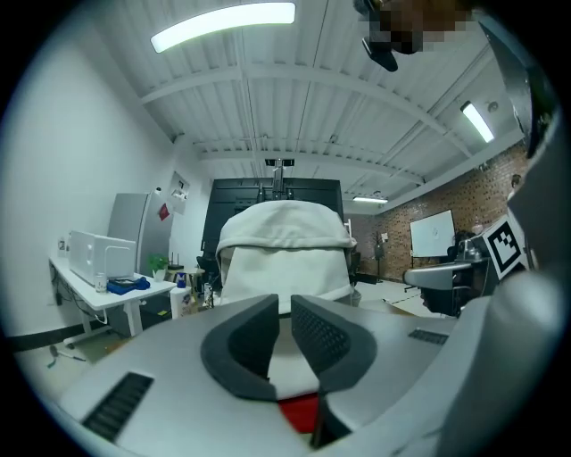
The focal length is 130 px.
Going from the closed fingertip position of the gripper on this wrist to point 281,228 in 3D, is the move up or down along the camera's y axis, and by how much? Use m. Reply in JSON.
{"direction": "up", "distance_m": 0.048}

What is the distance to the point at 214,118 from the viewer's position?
171.9cm

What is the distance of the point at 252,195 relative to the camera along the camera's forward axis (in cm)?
116.6

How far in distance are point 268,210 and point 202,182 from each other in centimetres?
329.5

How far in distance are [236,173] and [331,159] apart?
239.9 cm

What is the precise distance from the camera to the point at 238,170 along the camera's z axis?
323.2cm

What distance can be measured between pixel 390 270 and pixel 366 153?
4.127 m

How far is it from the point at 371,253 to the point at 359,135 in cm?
415.7

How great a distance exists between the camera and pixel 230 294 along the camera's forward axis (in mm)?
216

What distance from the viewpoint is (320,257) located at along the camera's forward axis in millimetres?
272

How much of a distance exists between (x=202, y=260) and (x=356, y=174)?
4203 millimetres

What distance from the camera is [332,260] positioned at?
26.6 cm

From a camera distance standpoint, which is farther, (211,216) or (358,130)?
(358,130)

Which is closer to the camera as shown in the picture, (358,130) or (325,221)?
(325,221)

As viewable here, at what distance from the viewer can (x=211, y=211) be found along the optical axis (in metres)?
1.165

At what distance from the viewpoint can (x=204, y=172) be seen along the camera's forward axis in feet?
9.354

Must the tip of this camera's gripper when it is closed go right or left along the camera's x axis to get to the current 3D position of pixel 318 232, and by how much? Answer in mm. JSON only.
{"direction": "right", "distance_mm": 67}

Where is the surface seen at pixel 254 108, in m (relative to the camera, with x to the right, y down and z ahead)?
(-0.483, -1.806, 1.645)

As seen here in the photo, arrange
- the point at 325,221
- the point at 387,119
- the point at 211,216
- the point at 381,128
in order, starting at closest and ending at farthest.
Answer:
the point at 325,221 → the point at 211,216 → the point at 387,119 → the point at 381,128

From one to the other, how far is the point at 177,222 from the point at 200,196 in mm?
943

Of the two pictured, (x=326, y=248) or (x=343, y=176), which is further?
(x=343, y=176)

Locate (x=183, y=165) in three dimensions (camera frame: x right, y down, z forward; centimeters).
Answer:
(-191.5, -113.5, 202.8)

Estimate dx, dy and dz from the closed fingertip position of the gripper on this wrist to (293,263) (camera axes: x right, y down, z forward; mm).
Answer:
(8, 23, 158)

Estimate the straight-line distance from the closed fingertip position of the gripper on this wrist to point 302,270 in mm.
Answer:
152

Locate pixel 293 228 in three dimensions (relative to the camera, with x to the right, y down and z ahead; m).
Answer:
(0.016, 0.004, 0.317)

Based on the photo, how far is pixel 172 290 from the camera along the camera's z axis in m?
0.361

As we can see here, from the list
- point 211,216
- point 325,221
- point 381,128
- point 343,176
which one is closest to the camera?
point 325,221
